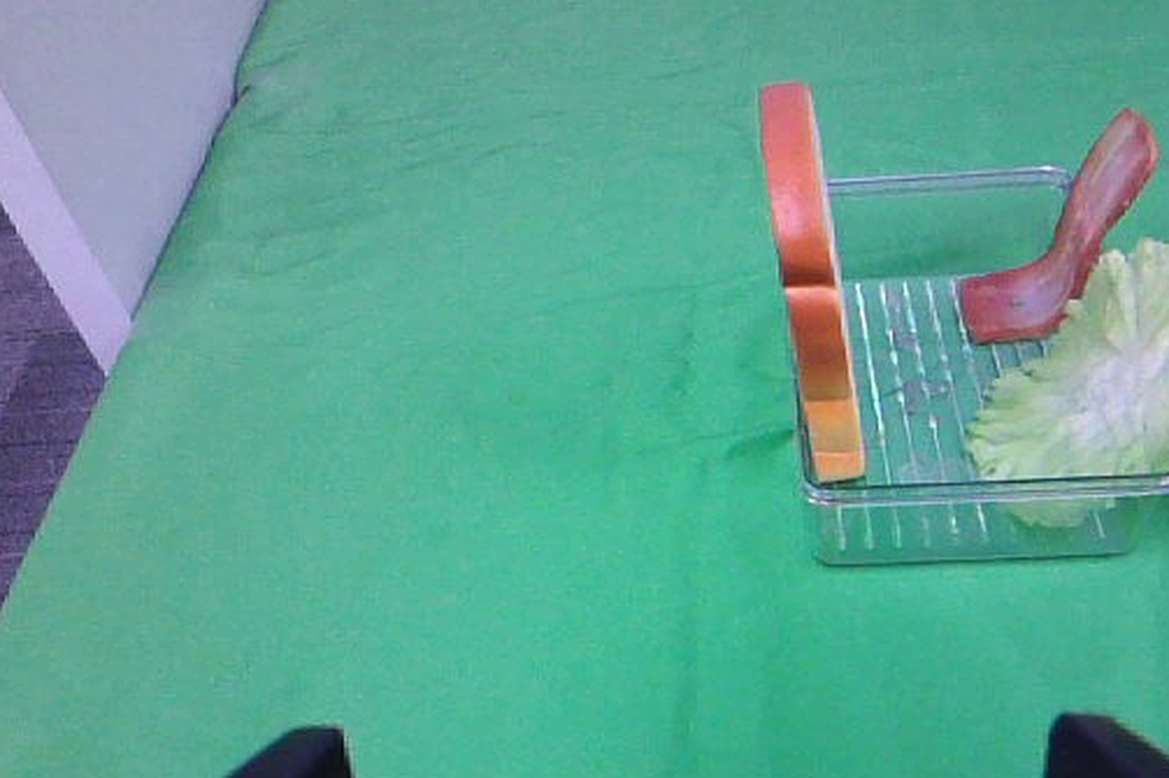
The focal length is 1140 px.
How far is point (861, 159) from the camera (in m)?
0.62
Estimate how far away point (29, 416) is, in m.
1.63
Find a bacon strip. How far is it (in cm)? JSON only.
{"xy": [1009, 305], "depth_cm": 52.9}
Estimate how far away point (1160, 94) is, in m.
0.65
